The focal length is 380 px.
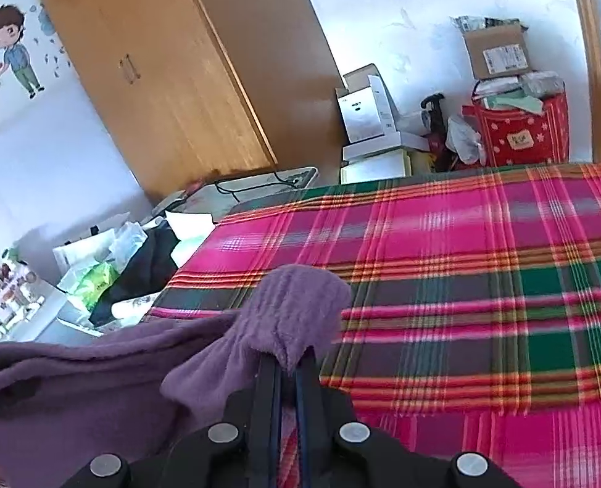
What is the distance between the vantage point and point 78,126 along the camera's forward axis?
53.93 inches

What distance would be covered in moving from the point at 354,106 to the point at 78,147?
115.5cm

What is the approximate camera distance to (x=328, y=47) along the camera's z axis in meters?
1.347

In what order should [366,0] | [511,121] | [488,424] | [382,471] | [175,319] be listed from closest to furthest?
1. [382,471]
2. [488,424]
3. [175,319]
4. [511,121]
5. [366,0]

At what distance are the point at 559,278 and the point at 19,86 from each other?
1.740 meters

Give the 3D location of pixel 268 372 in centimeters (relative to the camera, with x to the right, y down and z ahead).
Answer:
(-0.9, 3.7, 10.6)

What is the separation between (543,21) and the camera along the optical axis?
0.867 metres

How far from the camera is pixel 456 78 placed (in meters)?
1.181

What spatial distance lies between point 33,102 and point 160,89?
626 millimetres

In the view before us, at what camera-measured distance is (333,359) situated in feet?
1.027

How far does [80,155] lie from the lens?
139.6 cm

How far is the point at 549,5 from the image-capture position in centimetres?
81.8

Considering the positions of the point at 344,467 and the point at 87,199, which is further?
the point at 87,199

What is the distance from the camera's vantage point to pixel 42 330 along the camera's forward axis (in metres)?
0.874

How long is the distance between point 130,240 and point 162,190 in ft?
2.025

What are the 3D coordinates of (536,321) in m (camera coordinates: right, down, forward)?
(0.193, 0.061, 0.260)

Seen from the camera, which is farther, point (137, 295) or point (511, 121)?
point (511, 121)

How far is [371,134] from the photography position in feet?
4.438

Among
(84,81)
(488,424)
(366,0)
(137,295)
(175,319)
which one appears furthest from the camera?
(84,81)

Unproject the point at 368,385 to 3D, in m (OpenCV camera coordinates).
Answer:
(0.054, 0.111, 0.279)

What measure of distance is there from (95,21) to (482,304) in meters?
1.448

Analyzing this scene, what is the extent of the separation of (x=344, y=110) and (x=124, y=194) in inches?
40.75
